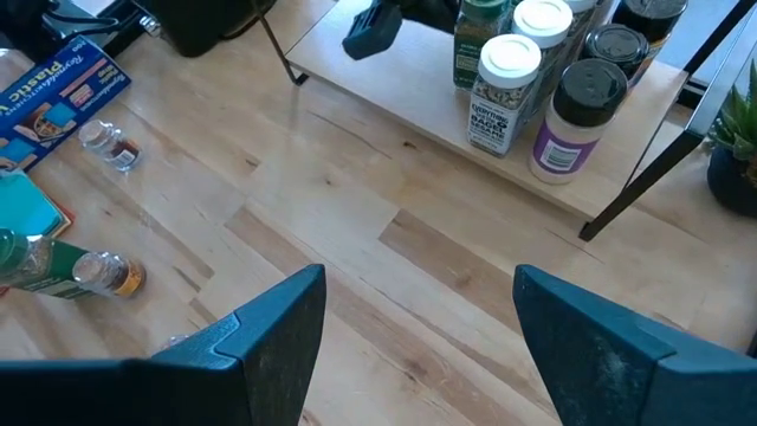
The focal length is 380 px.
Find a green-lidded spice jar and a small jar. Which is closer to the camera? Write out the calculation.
Green-lidded spice jar: at (474, 30), depth ≈ 33.0 cm
Small jar: at (103, 140), depth ≈ 45.1 cm
Comparison: 33.0 < 45.1
Answer: green-lidded spice jar
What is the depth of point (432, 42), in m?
0.448
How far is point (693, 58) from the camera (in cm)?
37.5
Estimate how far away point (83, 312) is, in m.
0.422
